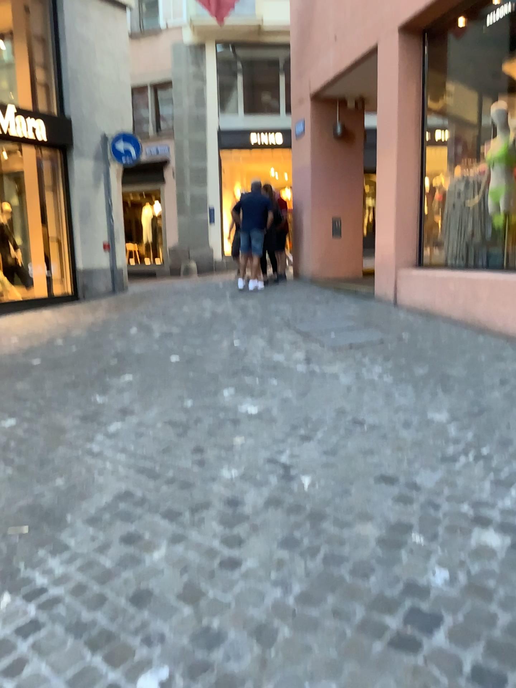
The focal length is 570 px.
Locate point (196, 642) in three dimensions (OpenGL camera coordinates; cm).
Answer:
(-18, -92, -173)

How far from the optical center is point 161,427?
3.66 metres

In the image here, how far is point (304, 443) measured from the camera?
3.18 m

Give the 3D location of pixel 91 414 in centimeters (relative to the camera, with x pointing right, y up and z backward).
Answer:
(-117, -55, -406)

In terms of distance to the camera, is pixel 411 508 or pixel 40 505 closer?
pixel 411 508

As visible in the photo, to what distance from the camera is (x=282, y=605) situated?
1.87 metres

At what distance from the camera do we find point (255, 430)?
3453 millimetres

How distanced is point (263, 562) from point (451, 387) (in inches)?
90.9

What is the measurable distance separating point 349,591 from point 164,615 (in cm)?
61

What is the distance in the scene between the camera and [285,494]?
2.62 meters

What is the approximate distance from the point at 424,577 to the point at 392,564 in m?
0.13

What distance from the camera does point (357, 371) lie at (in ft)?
15.0

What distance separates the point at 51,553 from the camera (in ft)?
7.63

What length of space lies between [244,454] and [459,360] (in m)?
2.36

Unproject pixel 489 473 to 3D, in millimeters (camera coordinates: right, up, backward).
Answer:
(1048, -616, -2584)

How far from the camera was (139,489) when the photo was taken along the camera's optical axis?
281 cm

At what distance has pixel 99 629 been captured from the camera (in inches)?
72.2

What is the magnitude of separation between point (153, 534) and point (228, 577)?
471mm

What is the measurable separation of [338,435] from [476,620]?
157 cm
